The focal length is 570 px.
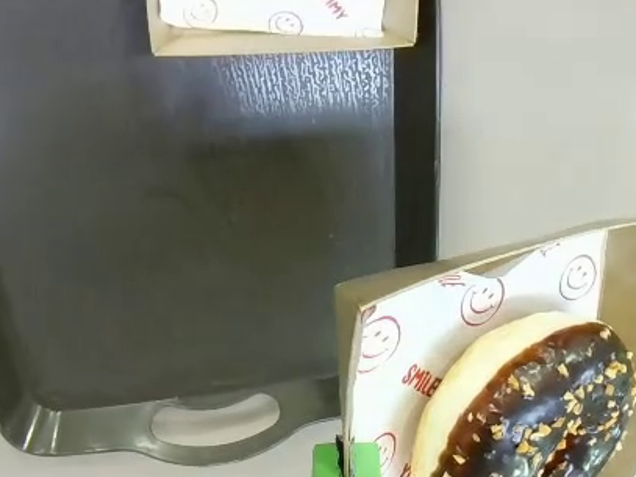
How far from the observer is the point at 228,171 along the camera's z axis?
315mm

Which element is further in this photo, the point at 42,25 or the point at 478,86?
the point at 478,86

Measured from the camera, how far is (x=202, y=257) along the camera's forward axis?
0.328 meters

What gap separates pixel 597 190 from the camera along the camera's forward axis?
37.1 centimetres

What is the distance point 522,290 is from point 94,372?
0.911 feet

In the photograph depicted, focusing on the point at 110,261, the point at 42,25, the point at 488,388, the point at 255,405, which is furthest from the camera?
the point at 255,405

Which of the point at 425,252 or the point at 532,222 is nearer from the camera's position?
the point at 425,252

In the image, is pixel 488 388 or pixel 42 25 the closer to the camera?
pixel 488 388

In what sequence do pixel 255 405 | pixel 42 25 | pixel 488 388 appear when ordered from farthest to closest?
pixel 255 405 → pixel 42 25 → pixel 488 388

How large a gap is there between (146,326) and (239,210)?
92 mm

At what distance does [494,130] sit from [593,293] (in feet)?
0.609

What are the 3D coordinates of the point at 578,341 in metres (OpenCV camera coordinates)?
(0.078, 0.030, 0.154)

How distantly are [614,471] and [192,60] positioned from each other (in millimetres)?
286

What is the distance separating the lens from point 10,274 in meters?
0.307

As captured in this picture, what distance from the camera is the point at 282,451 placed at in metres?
0.385

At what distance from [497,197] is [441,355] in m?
0.223

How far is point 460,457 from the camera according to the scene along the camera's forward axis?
14.8 cm

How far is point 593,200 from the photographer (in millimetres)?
374

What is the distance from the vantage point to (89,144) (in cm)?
29.4

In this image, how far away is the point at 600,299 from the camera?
18.3cm

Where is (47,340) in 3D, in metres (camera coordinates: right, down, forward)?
(-0.171, 0.060, 0.325)

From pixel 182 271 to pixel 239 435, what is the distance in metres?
0.118

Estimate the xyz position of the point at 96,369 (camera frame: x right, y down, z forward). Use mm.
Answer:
(-143, 80, 337)
